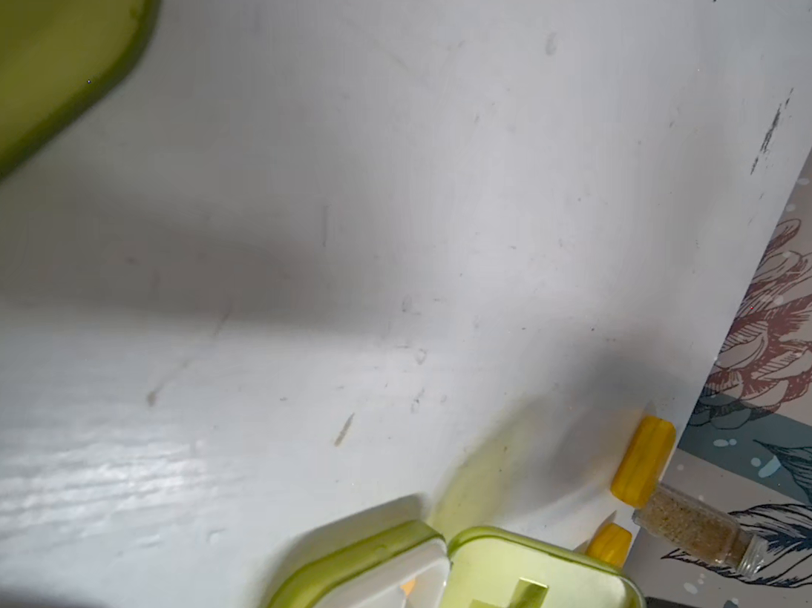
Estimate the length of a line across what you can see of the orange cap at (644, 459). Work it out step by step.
True size ≈ 6.9 cm
Edges: (625, 502), (663, 420)
Size in the image = √((663 − 625)² + (502 − 420)²) = 90 px
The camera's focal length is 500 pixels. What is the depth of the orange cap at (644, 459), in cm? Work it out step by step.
Distance = focal length × true size / size in the image = 500 × 6.9 / 90 = 38.3 cm
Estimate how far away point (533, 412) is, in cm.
21.6
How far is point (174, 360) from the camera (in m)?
0.083
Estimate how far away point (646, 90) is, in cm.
18.2
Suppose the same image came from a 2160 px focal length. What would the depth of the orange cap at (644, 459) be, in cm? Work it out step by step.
Distance = focal length × true size / size in the image = 2160 × 6.9 / 90 = 165.6 cm
